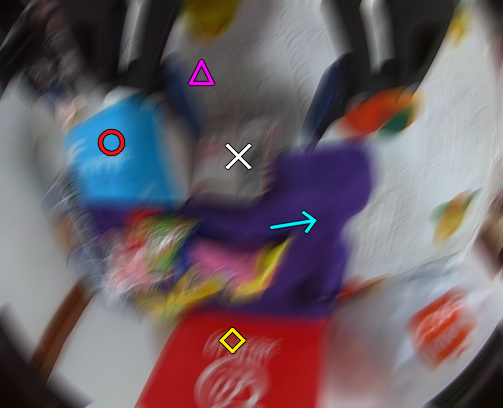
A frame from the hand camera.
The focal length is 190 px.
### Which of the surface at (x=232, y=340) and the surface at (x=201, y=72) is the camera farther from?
surface at (x=232, y=340)

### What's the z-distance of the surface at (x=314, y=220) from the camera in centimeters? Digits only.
14.3

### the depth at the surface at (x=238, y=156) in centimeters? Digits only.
13.0

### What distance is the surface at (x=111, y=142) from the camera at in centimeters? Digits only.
11.7

